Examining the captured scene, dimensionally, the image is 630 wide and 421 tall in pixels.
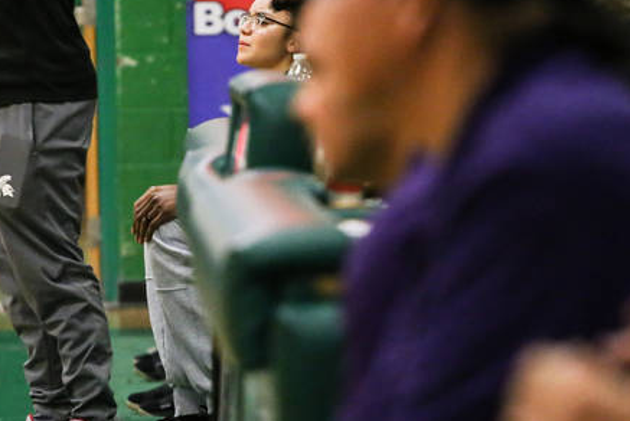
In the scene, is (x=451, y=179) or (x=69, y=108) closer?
(x=451, y=179)

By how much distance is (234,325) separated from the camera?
177 inches

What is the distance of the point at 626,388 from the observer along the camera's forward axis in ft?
9.10

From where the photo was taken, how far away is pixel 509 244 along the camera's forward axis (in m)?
3.42

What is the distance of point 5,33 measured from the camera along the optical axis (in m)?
9.00

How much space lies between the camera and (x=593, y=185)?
136 inches

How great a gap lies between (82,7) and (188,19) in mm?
620

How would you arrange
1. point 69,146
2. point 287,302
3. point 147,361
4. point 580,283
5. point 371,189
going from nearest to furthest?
point 580,283 < point 287,302 < point 371,189 < point 69,146 < point 147,361

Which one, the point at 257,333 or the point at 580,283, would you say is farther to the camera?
the point at 257,333

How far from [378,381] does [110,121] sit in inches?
458

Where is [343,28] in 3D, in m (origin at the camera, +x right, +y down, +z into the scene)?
(0.03, -0.17, 3.78)

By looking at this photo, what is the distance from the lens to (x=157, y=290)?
9.85 metres

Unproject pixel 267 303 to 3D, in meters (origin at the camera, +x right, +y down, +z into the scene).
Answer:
(-0.05, 0.10, 4.46)

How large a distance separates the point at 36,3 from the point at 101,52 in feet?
20.1

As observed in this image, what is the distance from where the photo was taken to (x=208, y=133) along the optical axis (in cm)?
721

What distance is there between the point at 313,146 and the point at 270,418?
3.66 feet

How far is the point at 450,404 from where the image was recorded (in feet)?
11.1

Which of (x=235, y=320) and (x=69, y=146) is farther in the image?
(x=69, y=146)

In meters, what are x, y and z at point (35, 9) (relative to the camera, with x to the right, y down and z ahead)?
(-0.64, -0.46, 9.05)

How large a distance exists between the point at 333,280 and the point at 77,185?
4.90 meters

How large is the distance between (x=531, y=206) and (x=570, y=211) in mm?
35

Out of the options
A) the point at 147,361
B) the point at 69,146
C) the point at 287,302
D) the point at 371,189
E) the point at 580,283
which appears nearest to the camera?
the point at 580,283

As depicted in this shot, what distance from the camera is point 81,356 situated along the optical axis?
8.94 metres
